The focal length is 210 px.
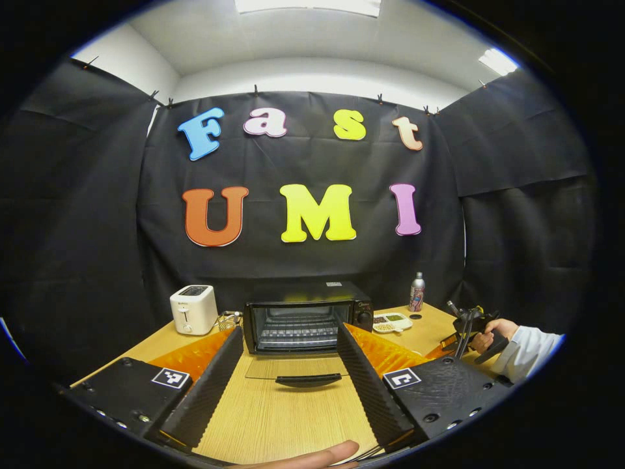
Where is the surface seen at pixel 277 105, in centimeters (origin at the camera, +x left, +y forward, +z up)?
(17.1, 91.4, 79.8)

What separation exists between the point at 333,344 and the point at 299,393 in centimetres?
19.3

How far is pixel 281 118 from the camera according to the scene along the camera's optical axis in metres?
0.919

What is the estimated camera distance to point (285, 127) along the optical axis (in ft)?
3.012

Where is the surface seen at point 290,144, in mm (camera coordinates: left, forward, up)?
(95, 911, 488)

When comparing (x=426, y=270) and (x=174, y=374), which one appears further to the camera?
(x=426, y=270)

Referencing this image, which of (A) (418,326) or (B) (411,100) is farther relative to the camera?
(B) (411,100)

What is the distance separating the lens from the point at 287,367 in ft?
1.389

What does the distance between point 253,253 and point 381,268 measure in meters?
0.576

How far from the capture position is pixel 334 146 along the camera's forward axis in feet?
3.101

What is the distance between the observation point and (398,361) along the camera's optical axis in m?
0.084

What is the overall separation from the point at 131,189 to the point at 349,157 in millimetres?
1043

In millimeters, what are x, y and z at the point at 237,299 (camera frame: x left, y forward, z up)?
(313, 806, -314)

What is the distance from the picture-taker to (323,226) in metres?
0.899

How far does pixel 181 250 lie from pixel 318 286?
61.5 centimetres

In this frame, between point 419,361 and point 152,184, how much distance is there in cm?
110.0

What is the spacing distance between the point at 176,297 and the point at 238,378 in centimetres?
34.4

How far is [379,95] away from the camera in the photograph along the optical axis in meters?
1.031

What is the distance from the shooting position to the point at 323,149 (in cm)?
93.9

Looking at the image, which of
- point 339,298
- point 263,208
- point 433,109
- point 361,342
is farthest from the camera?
point 433,109

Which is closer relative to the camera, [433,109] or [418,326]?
[418,326]

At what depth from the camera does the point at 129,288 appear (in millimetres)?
597

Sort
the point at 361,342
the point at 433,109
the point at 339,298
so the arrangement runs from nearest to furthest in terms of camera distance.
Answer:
the point at 361,342, the point at 339,298, the point at 433,109
